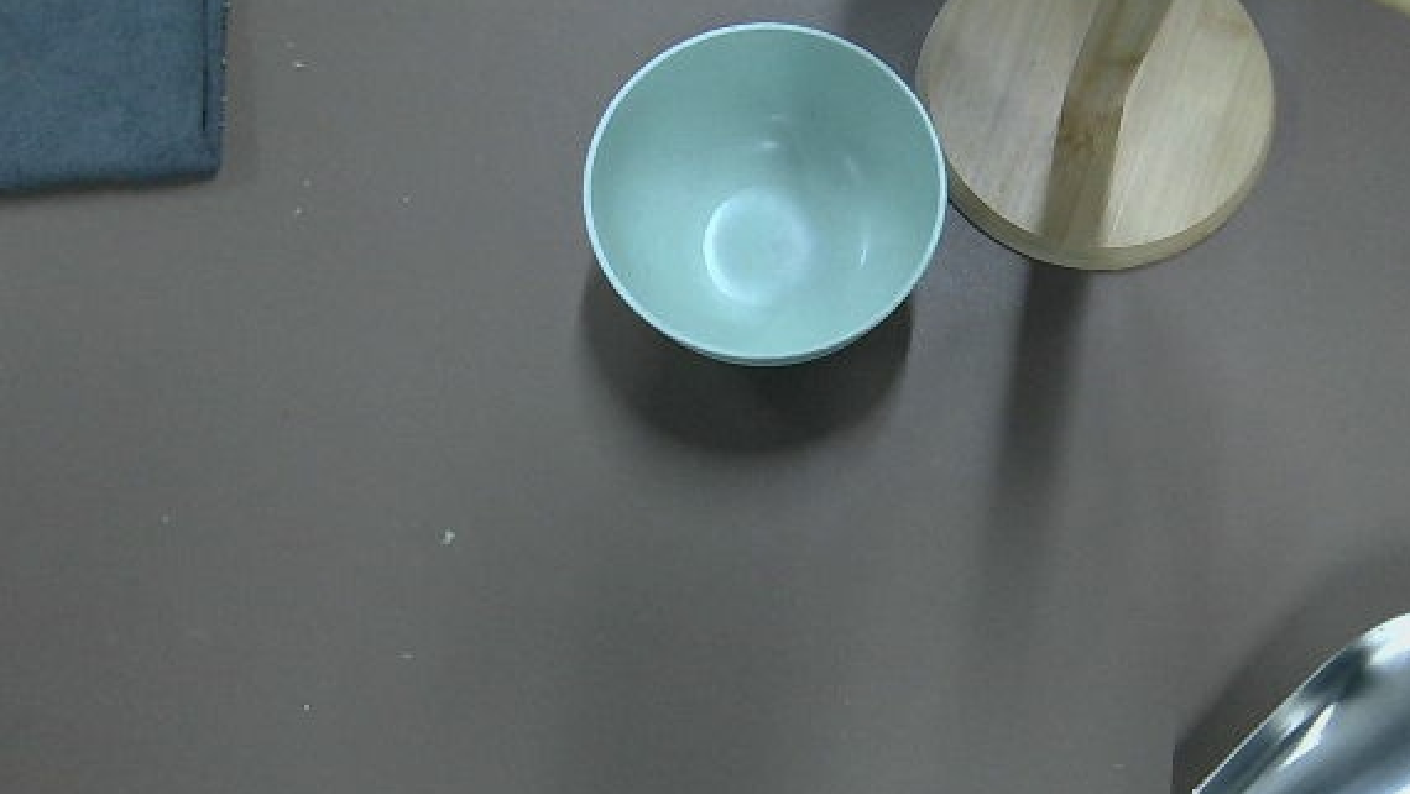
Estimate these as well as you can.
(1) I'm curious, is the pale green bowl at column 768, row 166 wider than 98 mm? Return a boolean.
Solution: true
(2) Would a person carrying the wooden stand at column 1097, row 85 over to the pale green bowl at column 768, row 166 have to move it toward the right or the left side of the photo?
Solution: left
